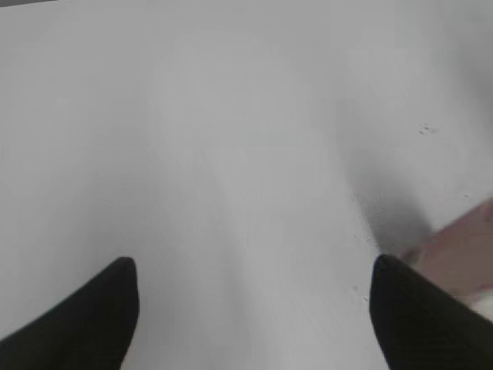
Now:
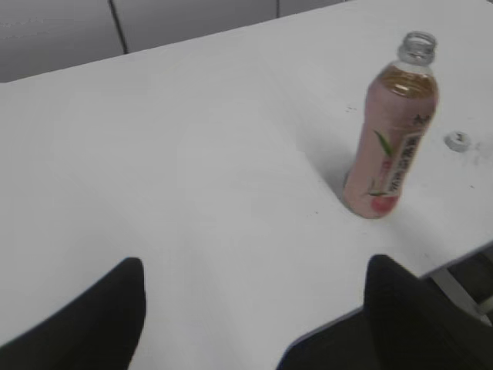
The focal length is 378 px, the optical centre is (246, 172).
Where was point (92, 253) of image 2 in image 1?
hidden
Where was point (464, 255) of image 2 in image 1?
out of view
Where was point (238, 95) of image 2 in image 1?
[283, 81]
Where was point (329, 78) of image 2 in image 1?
[413, 72]
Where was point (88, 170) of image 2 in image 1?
[65, 177]
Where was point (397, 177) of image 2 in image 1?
out of view
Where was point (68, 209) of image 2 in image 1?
[32, 238]
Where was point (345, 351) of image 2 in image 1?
out of view
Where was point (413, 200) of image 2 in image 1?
out of view
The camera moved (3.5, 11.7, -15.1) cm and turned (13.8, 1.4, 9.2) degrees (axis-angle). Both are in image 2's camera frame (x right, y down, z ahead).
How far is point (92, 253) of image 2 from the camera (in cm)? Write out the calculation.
Match in image 1: hidden, so can't triangulate
Estimated depth ≈ 40.8 cm
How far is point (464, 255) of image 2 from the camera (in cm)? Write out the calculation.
Match in image 1: out of view, so can't triangulate
Estimated depth ≈ 40.4 cm
